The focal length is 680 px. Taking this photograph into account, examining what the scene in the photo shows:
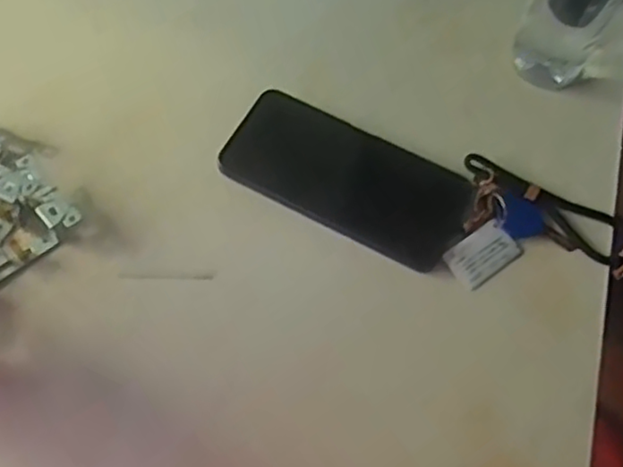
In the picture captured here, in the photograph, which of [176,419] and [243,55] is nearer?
[176,419]

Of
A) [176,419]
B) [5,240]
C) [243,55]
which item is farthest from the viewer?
[243,55]

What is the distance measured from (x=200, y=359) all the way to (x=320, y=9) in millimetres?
289

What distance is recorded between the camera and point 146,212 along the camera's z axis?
1.501ft

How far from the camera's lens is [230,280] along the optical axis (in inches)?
17.19

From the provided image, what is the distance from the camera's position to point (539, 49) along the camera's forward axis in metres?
0.50

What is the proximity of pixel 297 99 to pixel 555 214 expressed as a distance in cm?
19.9

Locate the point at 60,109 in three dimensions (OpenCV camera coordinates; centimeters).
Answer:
(-17.6, -8.7, 48.2)

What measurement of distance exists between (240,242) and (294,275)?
0.04m

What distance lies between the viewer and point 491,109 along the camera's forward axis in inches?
20.71

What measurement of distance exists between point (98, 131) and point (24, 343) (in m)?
0.15

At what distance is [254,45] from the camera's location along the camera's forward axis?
506mm

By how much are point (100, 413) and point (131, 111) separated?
0.21 m

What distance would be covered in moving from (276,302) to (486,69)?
0.842 feet

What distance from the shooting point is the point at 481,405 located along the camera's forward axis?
1.311 feet

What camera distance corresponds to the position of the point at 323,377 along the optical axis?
417 millimetres

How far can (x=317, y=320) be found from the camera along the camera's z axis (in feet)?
1.40

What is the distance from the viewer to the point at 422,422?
15.92 inches

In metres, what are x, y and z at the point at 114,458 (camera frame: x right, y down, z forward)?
(-0.113, 0.129, 0.389)

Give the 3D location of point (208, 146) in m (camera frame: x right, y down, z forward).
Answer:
(-0.072, -0.060, 0.473)

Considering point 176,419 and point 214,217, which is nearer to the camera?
point 176,419

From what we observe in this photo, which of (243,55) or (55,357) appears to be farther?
(243,55)

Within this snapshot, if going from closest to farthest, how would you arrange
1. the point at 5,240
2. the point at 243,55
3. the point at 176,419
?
the point at 176,419 → the point at 5,240 → the point at 243,55
